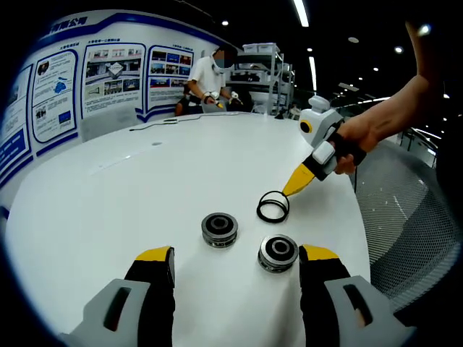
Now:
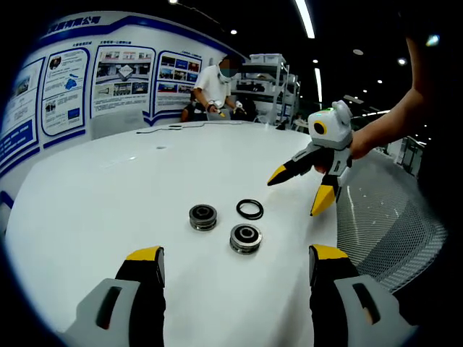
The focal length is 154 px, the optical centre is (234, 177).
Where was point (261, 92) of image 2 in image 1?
[256, 82]
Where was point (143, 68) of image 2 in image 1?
[133, 64]
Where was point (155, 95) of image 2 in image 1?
[147, 90]
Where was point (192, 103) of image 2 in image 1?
[185, 96]
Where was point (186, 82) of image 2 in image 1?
[178, 76]
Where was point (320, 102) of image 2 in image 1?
[315, 90]
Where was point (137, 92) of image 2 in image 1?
[128, 89]
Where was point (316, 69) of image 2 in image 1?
[310, 58]
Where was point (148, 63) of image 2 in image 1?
[138, 59]
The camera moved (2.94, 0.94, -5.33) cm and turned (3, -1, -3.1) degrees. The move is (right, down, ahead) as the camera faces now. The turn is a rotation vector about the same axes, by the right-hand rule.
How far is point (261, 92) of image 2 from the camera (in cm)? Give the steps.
In image 1: (256, 82)
Lens distortion: too large to triangulate
Estimated depth ~ 225.8 cm
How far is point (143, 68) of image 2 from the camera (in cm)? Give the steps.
In image 1: (133, 64)
Lens distortion: too large to triangulate
Estimated depth ~ 147.9 cm
